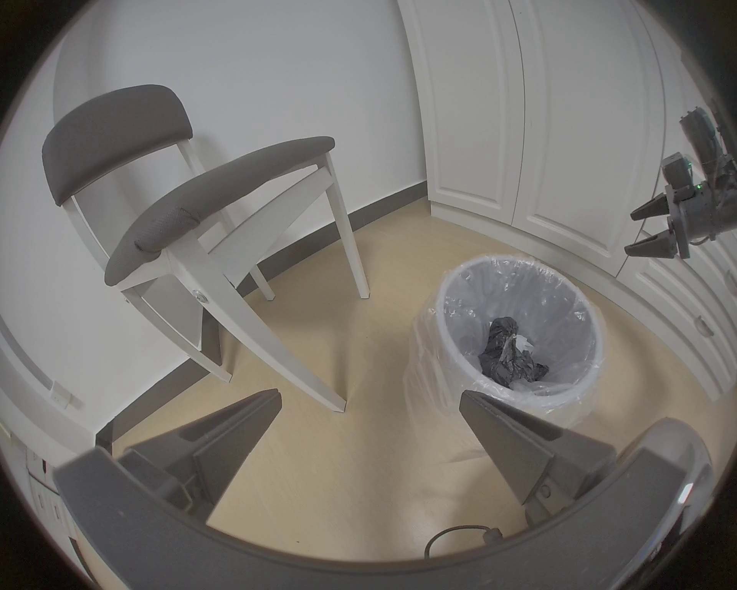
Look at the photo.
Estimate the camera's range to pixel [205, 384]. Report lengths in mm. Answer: 487 millimetres.
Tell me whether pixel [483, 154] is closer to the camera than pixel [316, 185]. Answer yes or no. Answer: no
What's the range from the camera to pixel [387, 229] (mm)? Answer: 899 millimetres.
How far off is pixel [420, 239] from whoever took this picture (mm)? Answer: Roughly 791 millimetres.
